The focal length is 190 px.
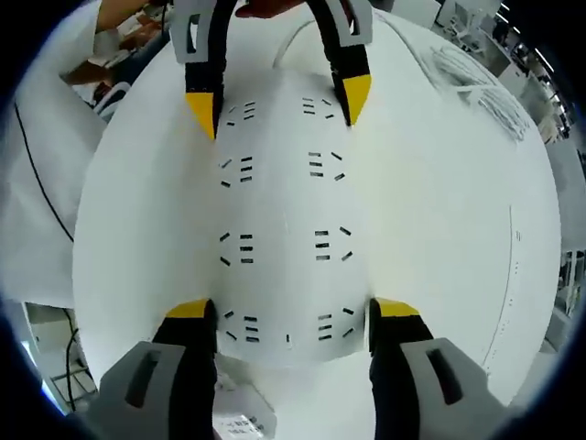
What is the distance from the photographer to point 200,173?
139mm

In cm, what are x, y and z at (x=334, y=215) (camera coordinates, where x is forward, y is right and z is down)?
(10.3, 2.3, -0.3)

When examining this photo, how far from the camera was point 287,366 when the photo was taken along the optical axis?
88 millimetres

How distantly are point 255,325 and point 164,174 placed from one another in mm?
144

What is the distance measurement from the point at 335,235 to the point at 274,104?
0.09 meters

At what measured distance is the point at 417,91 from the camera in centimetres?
14.9

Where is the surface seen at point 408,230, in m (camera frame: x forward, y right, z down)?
(0.127, 0.088, 0.007)

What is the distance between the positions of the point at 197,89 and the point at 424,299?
0.23m

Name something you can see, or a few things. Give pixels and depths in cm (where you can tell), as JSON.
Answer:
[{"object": "power strip", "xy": [284, 211], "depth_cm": 9.9}, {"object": "black cord", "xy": [37, 176]}]

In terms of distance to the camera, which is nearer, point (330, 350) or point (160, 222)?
point (330, 350)

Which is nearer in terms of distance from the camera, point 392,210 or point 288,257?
point 288,257

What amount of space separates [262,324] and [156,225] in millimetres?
119

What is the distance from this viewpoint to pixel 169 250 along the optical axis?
0.13 metres

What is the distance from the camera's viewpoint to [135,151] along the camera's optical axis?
0.15 m

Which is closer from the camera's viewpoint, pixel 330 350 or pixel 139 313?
pixel 330 350

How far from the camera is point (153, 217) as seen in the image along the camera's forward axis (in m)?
0.14

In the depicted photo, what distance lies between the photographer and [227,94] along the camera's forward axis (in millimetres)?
124

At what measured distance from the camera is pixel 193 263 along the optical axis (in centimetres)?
12.8
